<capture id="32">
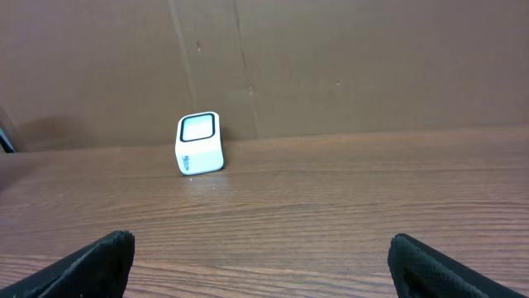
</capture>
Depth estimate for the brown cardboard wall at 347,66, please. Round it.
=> 22 inches from the camera.
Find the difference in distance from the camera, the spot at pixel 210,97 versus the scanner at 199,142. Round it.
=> The spot at pixel 210,97 is 5 inches farther back.
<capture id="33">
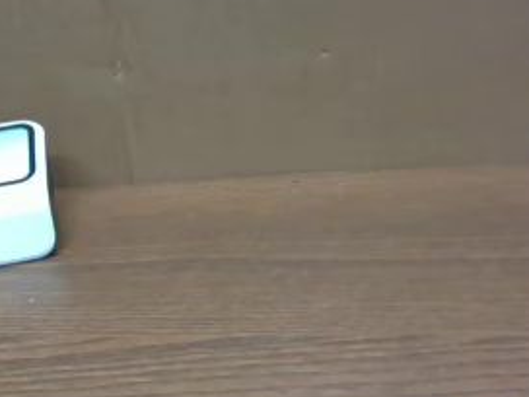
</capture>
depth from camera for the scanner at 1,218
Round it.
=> Its depth is about 20 inches.
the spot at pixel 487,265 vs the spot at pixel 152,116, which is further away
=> The spot at pixel 152,116 is more distant.
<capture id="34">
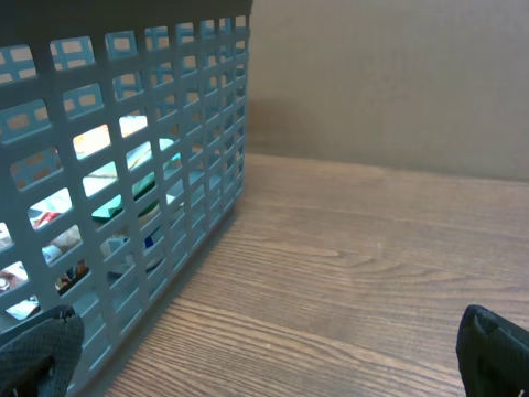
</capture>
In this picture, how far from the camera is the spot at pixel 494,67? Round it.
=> The depth is 19 inches.
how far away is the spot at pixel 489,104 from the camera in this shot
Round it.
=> 20 inches, roughly.
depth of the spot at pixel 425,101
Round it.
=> 22 inches.
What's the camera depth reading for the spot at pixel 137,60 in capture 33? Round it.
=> The spot at pixel 137,60 in capture 33 sits about 24 inches away.
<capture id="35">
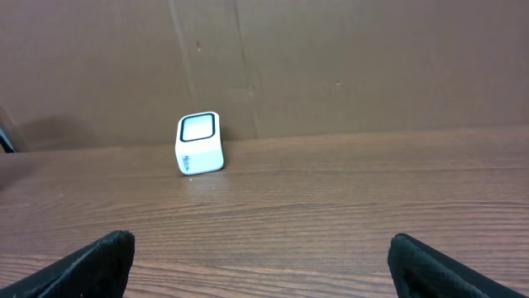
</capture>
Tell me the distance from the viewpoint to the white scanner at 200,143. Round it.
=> 21 inches, roughly.
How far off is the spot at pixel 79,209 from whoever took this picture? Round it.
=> 20 inches from the camera.
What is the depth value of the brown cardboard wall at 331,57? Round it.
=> Roughly 22 inches.
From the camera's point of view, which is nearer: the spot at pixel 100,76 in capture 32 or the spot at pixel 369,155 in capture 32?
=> Should be the spot at pixel 369,155 in capture 32.
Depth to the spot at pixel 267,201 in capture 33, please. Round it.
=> It's about 24 inches away.
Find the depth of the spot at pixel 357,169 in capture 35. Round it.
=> Roughly 19 inches from the viewpoint.
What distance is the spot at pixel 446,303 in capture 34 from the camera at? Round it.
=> That's 13 inches.
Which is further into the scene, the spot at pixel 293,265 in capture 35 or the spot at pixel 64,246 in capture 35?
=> The farther one is the spot at pixel 64,246 in capture 35.
